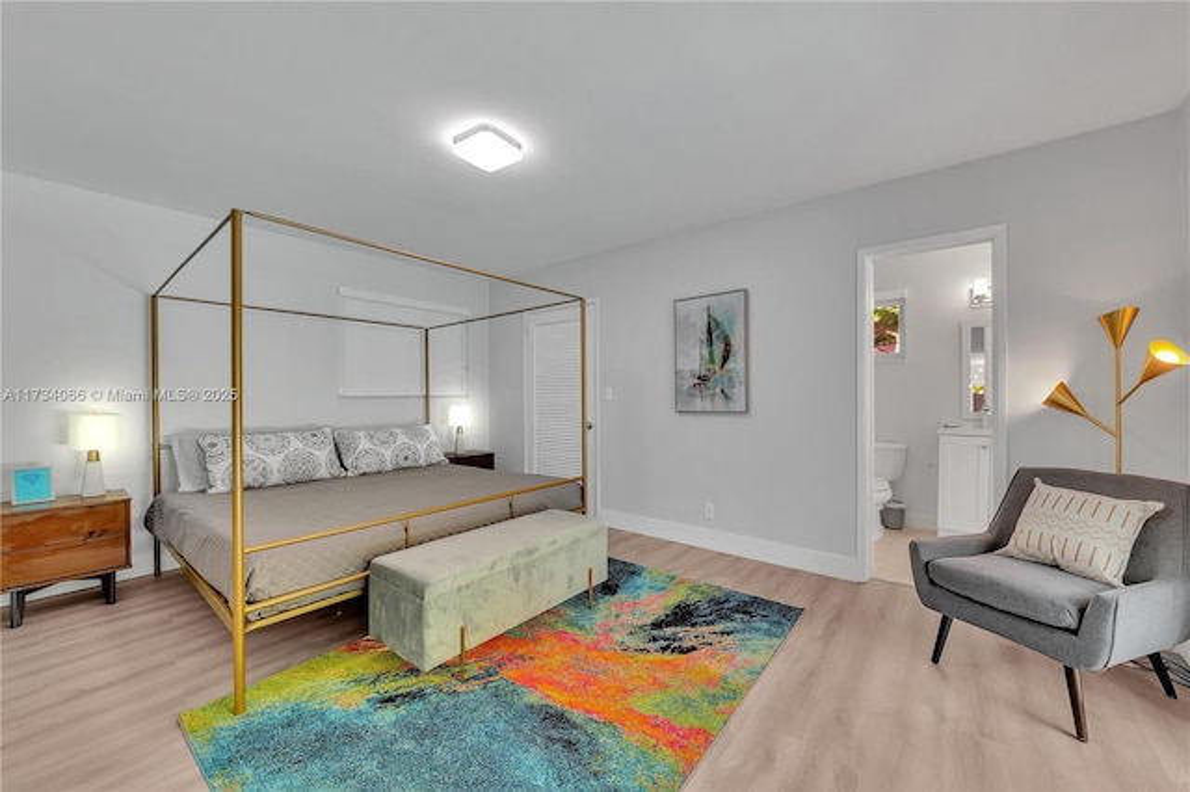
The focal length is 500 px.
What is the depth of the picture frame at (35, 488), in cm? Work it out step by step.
Edges: (11, 486), (52, 486)
Physical size ≈ 22.6 cm
Apparent size = 52 − 11 = 41 px
Distance from the camera = focal length × physical size ÷ apparent size = 500 × 22.6 ÷ 41 = 275.6 cm
